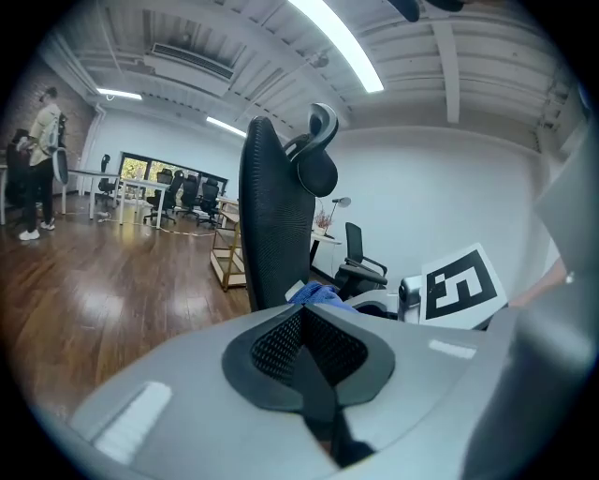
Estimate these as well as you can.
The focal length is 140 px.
estimated depth of the spot at pixel <391, 278>: 1.6 meters.
depth reading for the spot at pixel <336, 261>: 2.2 meters.
camera range to the spot at pixel <400, 215>: 1.6 meters.
closer to camera (the spot at pixel <184, 277> vs the spot at pixel <288, 186>): The spot at pixel <288, 186>.
nearer item, the spot at pixel <231, 274> vs the spot at pixel <347, 184>: The spot at pixel <231, 274>.
the spot at pixel <336, 261> distance from the spot at pixel <184, 277>: 2.0 meters.
